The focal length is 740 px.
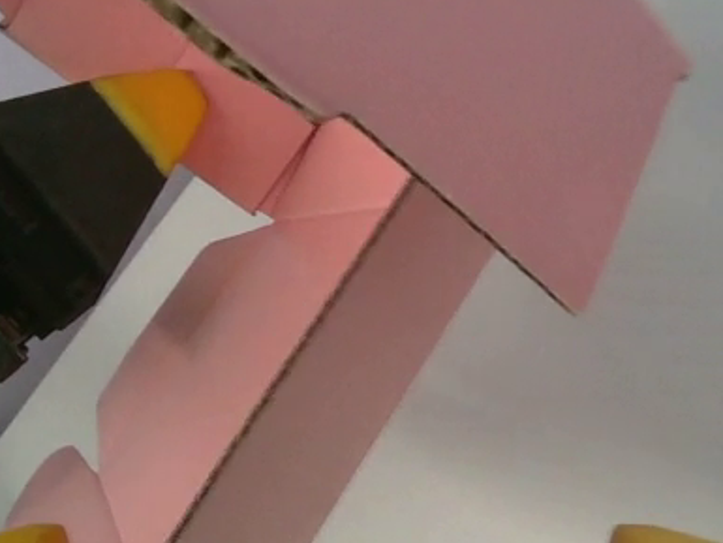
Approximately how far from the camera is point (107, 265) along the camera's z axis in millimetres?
220

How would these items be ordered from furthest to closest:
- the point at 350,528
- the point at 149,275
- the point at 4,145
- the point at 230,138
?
1. the point at 149,275
2. the point at 350,528
3. the point at 230,138
4. the point at 4,145

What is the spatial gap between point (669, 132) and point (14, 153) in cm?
31.2

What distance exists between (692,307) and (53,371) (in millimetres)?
558

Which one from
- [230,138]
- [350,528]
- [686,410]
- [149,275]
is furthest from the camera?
[149,275]

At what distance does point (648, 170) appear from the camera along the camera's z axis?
37.5cm

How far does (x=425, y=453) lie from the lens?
14.13 inches

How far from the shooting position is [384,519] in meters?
0.350

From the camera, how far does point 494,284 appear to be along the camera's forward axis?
394 millimetres

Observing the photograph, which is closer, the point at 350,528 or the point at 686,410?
the point at 686,410

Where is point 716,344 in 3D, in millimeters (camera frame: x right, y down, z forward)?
(145, 30, 302)

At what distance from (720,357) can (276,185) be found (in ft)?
0.622

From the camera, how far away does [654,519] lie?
27.8 centimetres

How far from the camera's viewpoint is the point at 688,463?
0.282 m

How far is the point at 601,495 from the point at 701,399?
0.180 feet

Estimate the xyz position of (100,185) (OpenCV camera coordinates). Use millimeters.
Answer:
(-78, -26, 218)

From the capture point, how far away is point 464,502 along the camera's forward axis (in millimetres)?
330

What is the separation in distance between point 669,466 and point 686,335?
0.192ft

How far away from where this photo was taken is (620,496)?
0.290 metres

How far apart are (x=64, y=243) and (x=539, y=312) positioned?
9.14 inches

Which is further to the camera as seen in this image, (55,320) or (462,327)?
(462,327)

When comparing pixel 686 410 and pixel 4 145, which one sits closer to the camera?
pixel 4 145

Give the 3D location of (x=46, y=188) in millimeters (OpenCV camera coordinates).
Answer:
(-93, -24, 212)
